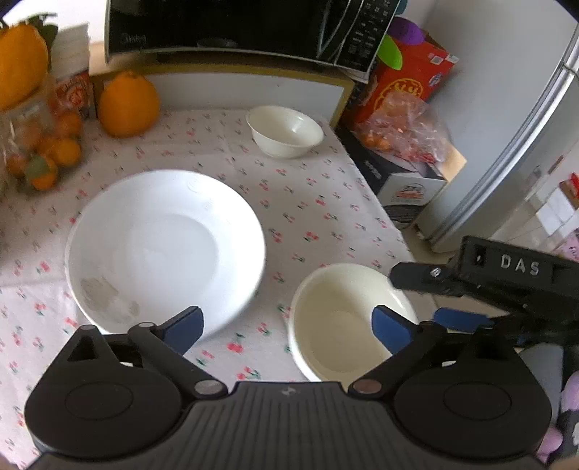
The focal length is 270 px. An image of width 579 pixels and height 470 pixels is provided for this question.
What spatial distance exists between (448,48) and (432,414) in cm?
93.3

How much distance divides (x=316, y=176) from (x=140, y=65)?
35.0 centimetres

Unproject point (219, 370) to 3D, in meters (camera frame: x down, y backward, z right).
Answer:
(0.102, -0.198, -0.055)

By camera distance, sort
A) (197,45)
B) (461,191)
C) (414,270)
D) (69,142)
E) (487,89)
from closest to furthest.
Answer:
(414,270), (69,142), (197,45), (487,89), (461,191)

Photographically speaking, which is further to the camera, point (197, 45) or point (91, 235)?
point (197, 45)

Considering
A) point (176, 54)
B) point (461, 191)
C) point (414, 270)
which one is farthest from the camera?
point (461, 191)

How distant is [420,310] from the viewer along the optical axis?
286 mm

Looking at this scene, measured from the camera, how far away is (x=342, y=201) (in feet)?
1.177

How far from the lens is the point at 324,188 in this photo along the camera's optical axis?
14.41 inches

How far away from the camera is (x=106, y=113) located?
0.915ft

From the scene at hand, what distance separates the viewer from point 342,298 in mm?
249

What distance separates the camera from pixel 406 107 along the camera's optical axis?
1.906ft

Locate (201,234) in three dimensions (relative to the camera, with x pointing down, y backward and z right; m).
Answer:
(-0.011, -0.250, -0.082)

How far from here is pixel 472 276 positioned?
0.307 ft

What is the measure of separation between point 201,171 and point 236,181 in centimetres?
4.8

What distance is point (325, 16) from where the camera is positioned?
315 millimetres

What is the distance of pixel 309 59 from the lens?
0.370m

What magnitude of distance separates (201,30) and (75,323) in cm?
39.4

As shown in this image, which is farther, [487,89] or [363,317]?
[487,89]

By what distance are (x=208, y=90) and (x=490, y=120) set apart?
27.71 inches

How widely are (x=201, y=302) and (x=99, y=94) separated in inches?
15.97

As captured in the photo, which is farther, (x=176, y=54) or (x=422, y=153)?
(x=422, y=153)

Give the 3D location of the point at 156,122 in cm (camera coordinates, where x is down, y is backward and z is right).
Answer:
(-19.7, -36.1, -20.9)
